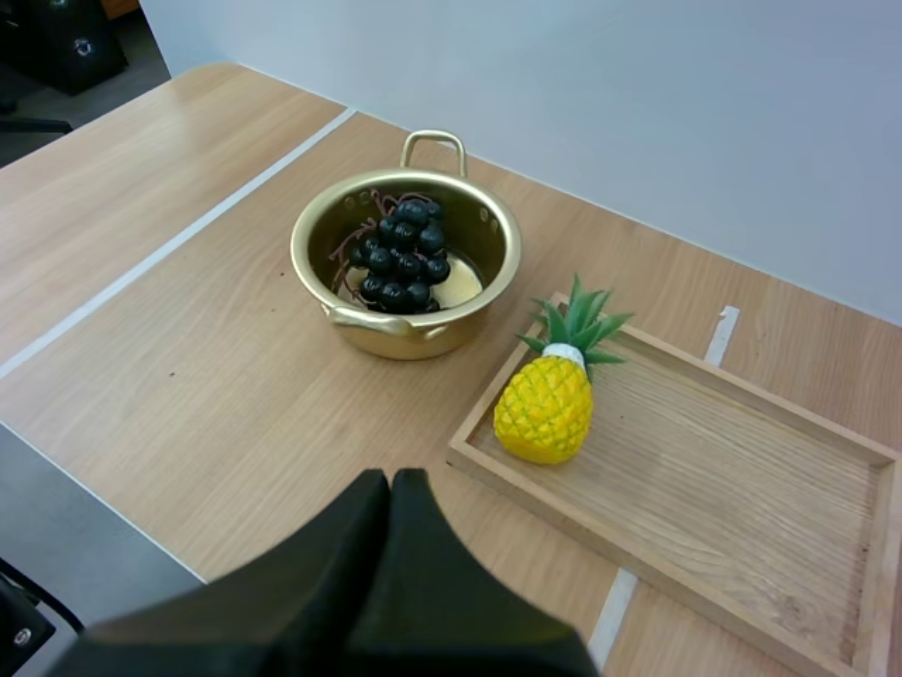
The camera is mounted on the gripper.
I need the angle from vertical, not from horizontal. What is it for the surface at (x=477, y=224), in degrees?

~14°

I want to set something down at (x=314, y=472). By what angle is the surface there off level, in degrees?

~0°

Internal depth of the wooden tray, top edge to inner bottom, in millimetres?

~15 millimeters

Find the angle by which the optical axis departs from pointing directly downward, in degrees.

~37°

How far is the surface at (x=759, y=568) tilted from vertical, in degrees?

~90°

